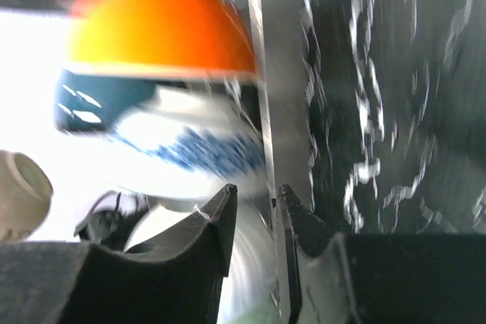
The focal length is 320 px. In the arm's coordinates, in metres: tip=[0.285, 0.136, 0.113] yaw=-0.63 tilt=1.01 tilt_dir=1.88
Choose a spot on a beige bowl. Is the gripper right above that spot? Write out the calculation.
Beige bowl: at (6, 183)
Spot straight below the gripper: (373, 148)
Error right in the picture ≈ -0.266 m
Error up in the picture ≈ -0.061 m
Picture right, in the arm's axes = (cos(yaw), sin(yaw)) = (cos(-0.63), sin(-0.63)) = (0.808, -0.589)
Picture up, in the arm's axes = (-sin(yaw), cos(yaw)) = (0.589, 0.808)
Move = error right × picture right + error up × picture up = -0.266 × (0.808, -0.589) + (-0.061) × (0.589, 0.808) = (-0.251, 0.107) m
Target = tip + move = (0.285, 0.136) + (-0.251, 0.107) = (0.034, 0.243) m
Length of the move = √((-0.251)² + 0.107²) = 0.273 m
Lined up (within 0.02 m)? 0.273 ≥ 0.02, so no
